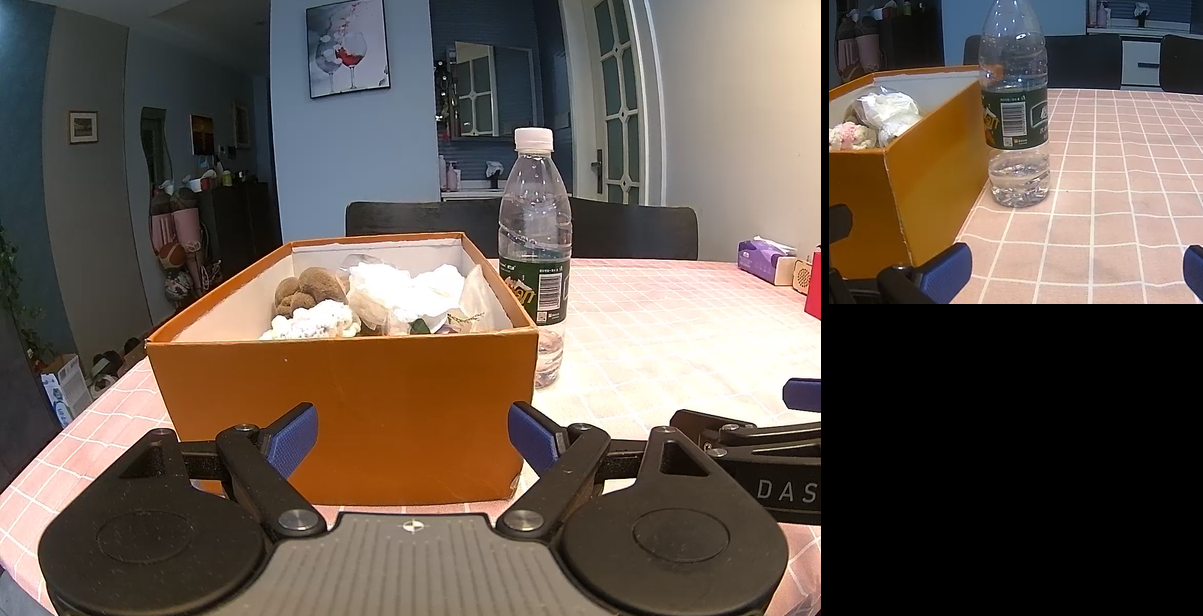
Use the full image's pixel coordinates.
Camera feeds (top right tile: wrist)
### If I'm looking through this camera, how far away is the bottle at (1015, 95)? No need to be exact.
0.30 m

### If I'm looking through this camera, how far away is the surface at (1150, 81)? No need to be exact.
2.03 m

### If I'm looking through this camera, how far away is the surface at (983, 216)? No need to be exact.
0.34 m

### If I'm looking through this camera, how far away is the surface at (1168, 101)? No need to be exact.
0.67 m

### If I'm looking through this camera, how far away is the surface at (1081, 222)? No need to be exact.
0.31 m

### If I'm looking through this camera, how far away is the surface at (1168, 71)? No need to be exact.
0.82 m

